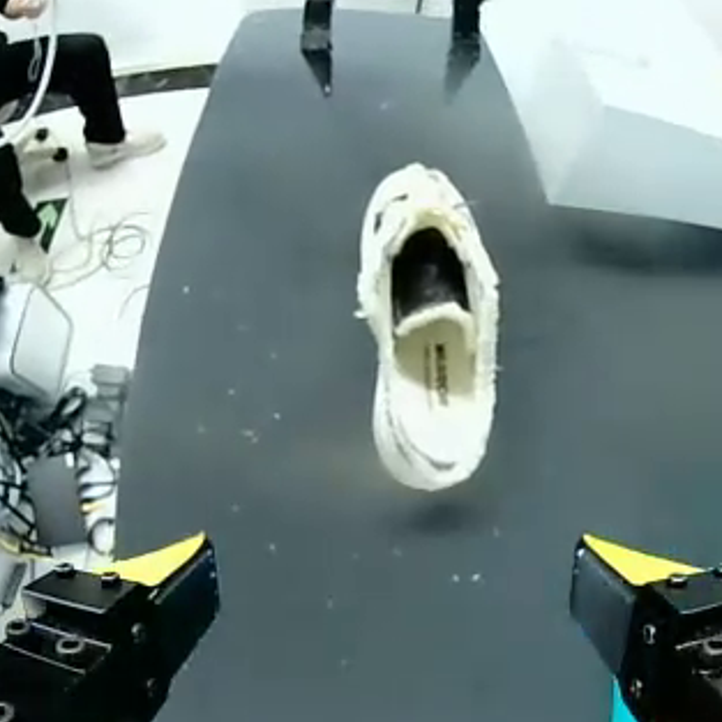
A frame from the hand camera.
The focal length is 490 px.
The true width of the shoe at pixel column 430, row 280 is 7.9 cm.
